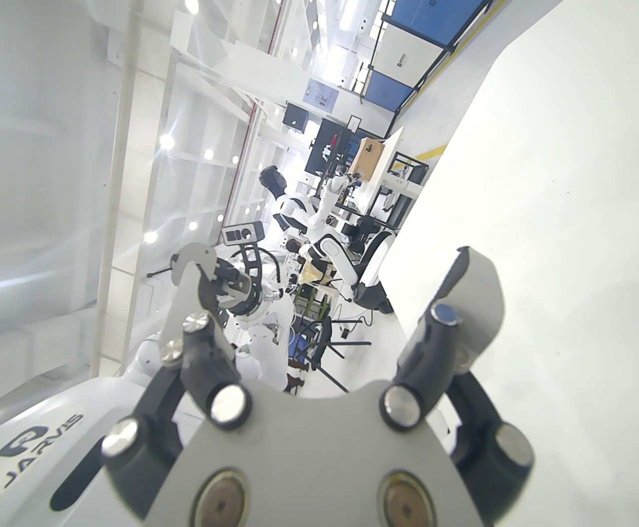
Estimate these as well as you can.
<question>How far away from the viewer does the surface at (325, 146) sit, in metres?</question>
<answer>4.33 meters.</answer>
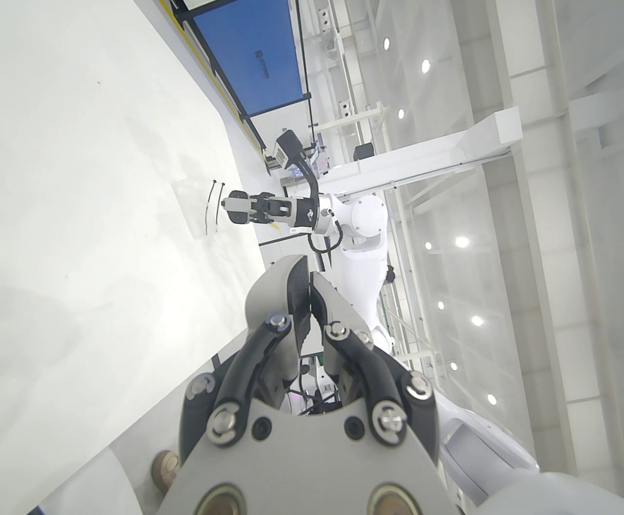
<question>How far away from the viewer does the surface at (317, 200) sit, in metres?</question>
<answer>0.36 meters.</answer>
